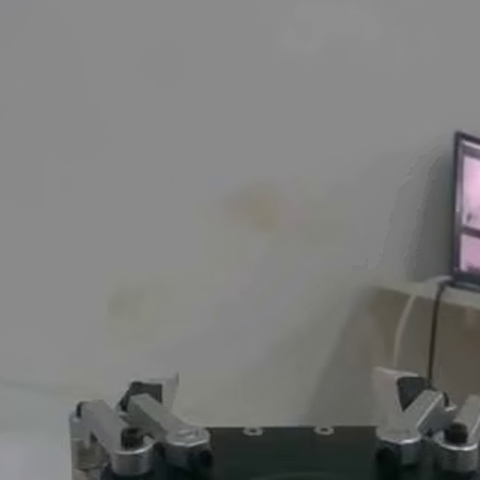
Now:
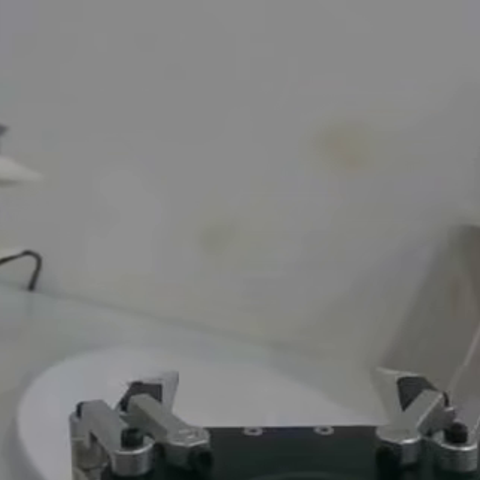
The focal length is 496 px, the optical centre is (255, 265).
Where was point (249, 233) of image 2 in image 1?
[158, 298]
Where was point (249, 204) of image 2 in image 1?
[158, 269]
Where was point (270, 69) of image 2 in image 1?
[178, 135]
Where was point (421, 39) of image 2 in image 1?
[324, 110]
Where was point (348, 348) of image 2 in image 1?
[264, 414]
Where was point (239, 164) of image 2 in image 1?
[147, 228]
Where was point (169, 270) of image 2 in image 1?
[72, 339]
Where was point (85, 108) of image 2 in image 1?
out of view
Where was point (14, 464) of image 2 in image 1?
out of view
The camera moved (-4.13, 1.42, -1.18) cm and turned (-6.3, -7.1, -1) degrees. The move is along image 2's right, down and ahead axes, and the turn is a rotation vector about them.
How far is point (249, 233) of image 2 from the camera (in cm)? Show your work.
Same point in image 1: (158, 298)
Lens distortion: small
Without the rotation = (158, 298) rotated by (6.3, 7.1, 1) degrees = (221, 242)
Disparity in x = 221 - 249 = -28 px
Pixels from centre = 221 - 255 = -34 px
Depth = (focal length * move right - pixels from centre * move ahead) / disparity = (496 * (-4.13) - (-34) * (-1.18)) / (-28) = (-2048.48 - 40.12) / (-28) = -2088.6 / (-28) = 74.6 cm
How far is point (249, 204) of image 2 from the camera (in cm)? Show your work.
Same point in image 1: (158, 269)
Lens distortion: small
Without the rotation = (158, 269) rotated by (6.3, 7.1, 1) degrees = (221, 213)
Disparity in x = 221 - 249 = -28 px
Pixels from centre = 221 - 255 = -34 px
Depth = (focal length * move right - pixels from centre * move ahead) / disparity = (496 * (-4.13) - (-34) * (-1.18)) / (-28) = (-2048.48 - 40.12) / (-28) = -2088.6 / (-28) = 74.6 cm
